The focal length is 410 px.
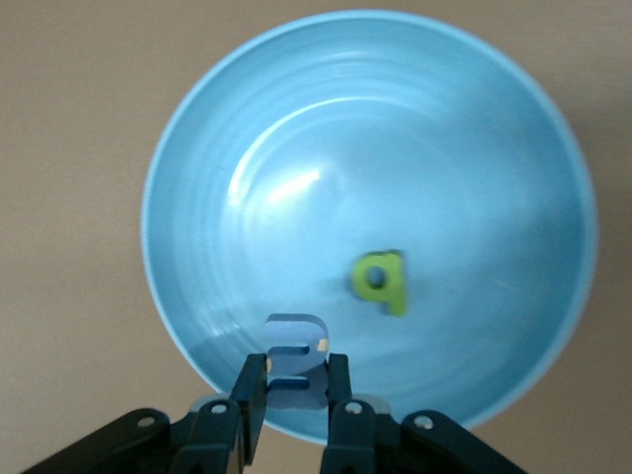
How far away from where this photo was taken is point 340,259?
20.5cm

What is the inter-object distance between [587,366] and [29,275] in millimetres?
314

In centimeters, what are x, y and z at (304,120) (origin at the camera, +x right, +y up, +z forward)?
(-0.5, 5.6, 19.5)

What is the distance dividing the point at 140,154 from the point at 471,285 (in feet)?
0.60

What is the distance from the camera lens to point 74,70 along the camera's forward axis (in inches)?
8.44

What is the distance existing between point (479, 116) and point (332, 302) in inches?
4.41

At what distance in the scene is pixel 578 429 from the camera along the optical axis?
20.8cm

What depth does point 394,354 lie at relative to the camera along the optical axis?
0.686 feet

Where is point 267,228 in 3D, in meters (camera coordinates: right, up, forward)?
(-0.025, 0.005, 0.209)

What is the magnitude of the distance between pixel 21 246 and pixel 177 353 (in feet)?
0.37

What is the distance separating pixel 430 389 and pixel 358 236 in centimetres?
8.4

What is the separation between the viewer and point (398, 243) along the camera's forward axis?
0.20 metres

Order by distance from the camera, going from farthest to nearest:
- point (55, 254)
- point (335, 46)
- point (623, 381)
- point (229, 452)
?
point (55, 254) → point (623, 381) → point (335, 46) → point (229, 452)

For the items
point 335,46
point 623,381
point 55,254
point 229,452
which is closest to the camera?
point 229,452

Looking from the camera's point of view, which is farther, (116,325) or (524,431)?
(116,325)

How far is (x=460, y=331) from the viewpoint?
19.9 centimetres

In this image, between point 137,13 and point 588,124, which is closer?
point 588,124

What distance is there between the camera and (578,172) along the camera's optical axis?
15.9 cm

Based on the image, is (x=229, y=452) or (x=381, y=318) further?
(x=381, y=318)

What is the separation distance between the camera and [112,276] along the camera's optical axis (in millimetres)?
235

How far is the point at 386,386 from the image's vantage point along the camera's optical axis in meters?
0.21

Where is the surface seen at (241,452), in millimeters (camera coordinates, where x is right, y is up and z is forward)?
(-22, -63, 118)
